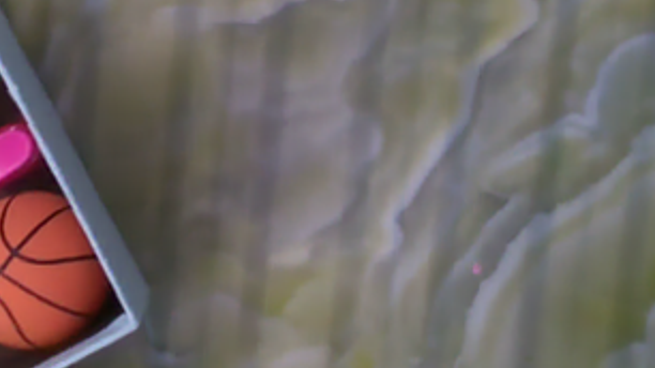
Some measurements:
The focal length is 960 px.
(1) Are the camera and the surface at (x=13, y=360) less than 0.8 m apart?
Solution: Yes.
(2) So how far away from us is the surface at (x=251, y=148) in this picture?
Solution: The camera depth at the surface at (x=251, y=148) is 0.408 m.
(3) What's the spatial distance between the surface at (x=544, y=5) and the surface at (x=561, y=366)?
Solution: Straight-line distance, the surface at (x=544, y=5) to the surface at (x=561, y=366): 0.155 m.
